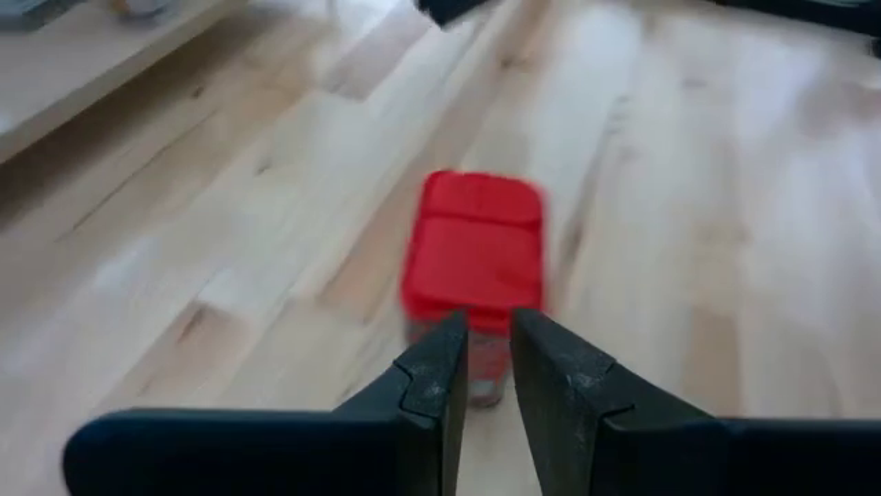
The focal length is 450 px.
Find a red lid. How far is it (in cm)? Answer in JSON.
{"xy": [472, 270], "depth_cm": 14.5}
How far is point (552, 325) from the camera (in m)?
0.094
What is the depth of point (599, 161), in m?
0.307
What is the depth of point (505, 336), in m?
0.139
